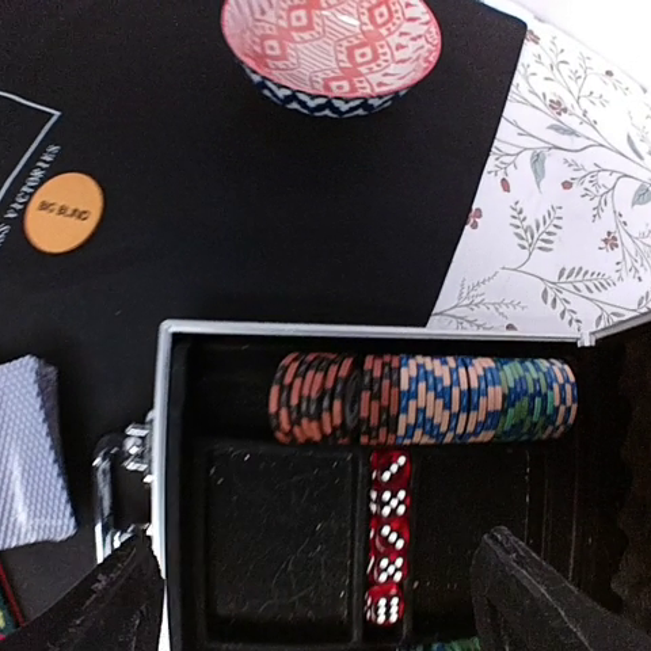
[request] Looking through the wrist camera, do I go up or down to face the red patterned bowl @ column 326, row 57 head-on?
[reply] Up, in its own frame.
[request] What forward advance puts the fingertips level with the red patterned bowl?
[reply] Roughly 23.8 centimetres ahead of the tips.
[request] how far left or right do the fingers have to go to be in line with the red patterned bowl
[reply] Maybe 0.9 centimetres to the right.
